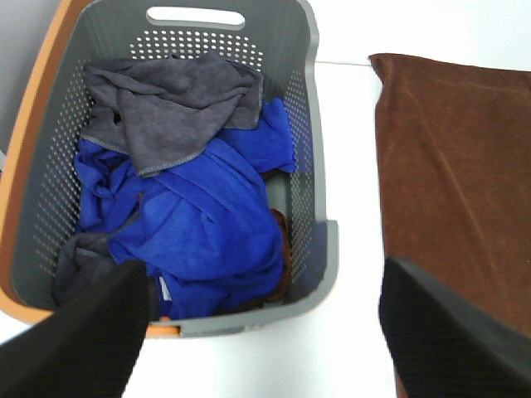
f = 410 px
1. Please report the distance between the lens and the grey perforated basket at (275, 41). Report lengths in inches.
20
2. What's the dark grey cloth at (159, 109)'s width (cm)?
21
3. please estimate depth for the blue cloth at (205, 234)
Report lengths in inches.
17
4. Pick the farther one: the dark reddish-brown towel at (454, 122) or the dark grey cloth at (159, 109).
dark reddish-brown towel
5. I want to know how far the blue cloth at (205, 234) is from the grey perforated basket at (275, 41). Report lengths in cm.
26
